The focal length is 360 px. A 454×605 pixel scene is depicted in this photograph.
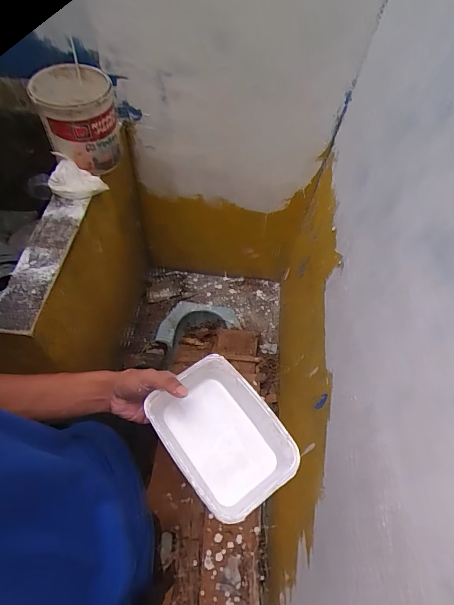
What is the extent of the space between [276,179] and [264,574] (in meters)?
1.29

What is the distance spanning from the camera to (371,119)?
794 mm

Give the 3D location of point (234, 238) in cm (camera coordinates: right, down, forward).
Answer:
(3.1, -26.5, 148.4)

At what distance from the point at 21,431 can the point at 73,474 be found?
7.6 cm

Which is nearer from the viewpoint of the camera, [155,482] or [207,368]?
[207,368]

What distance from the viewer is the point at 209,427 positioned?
19.65 inches

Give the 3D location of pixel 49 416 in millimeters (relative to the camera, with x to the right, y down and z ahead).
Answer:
(-227, 146, 457)

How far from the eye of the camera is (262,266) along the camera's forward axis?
158.6 cm

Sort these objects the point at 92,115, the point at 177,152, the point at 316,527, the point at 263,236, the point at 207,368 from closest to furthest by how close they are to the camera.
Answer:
1. the point at 207,368
2. the point at 316,527
3. the point at 92,115
4. the point at 177,152
5. the point at 263,236

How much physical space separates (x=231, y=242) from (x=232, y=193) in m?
0.27

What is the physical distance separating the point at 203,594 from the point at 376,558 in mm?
854

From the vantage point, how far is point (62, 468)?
390mm

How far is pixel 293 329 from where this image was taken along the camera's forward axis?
119.6 centimetres

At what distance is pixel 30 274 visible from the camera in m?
0.77

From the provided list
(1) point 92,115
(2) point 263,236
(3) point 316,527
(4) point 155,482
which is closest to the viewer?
(3) point 316,527

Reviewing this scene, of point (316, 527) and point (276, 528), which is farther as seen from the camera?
point (276, 528)

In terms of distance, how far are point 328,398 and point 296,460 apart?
414 mm

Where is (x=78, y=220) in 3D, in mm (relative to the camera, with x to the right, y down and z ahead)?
(-356, -198, 859)

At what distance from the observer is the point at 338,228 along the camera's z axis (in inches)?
35.90

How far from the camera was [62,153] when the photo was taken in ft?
2.92

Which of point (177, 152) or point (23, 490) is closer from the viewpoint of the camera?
point (23, 490)

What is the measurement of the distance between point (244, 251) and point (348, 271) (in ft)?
2.53

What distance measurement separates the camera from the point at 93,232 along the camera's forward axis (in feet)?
3.08
